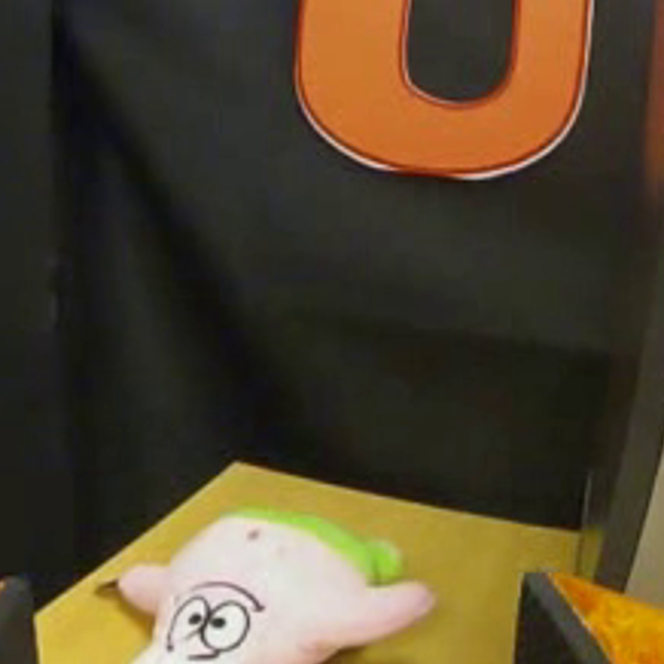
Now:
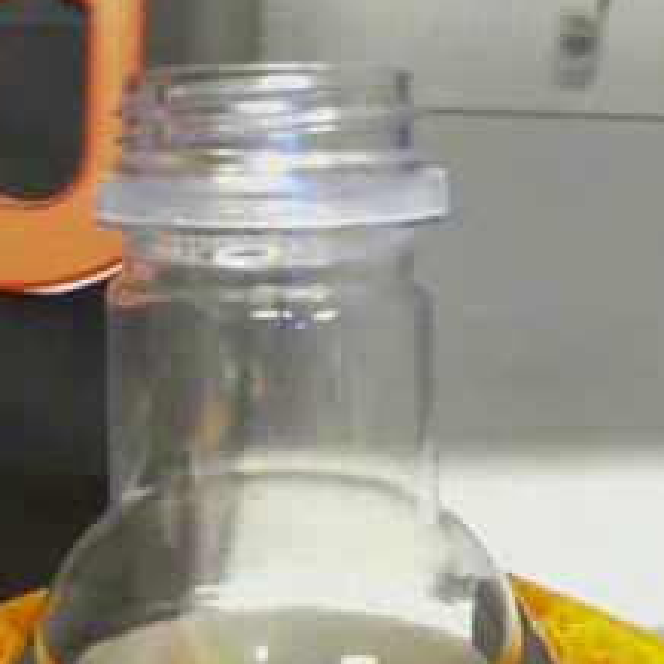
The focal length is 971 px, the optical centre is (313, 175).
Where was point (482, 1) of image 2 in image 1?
out of view
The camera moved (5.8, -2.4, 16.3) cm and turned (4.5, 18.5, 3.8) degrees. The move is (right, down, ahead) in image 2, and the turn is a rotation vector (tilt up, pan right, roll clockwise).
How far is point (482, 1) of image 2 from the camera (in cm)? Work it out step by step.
In image 1: out of view, so can't triangulate
Estimated depth ≈ 45.8 cm
